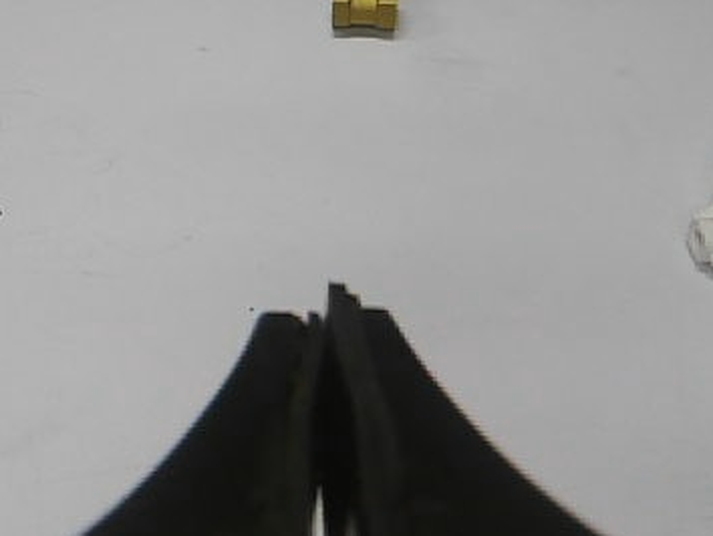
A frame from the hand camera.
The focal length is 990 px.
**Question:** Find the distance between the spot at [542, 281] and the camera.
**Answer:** 0.411 m.

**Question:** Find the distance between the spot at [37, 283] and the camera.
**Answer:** 0.401 m.

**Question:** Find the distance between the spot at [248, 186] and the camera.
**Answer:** 0.437 m.

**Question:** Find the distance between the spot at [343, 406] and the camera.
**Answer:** 0.107 m.

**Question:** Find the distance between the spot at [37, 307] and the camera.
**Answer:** 0.394 m.

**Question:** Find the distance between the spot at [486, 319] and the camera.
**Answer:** 0.398 m.

